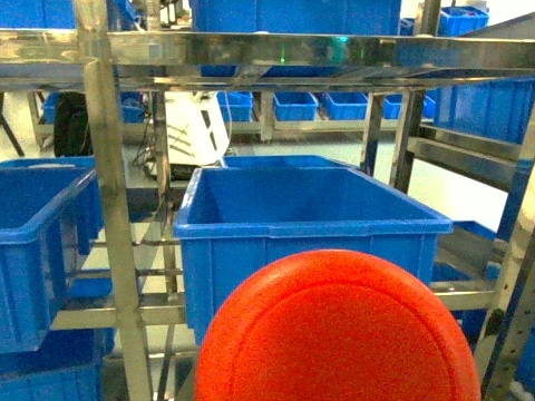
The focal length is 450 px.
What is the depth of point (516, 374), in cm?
108.7
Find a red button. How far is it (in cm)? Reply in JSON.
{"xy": [340, 373], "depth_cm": 6.3}
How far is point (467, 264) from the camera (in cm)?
97.4
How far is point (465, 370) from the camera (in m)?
0.07
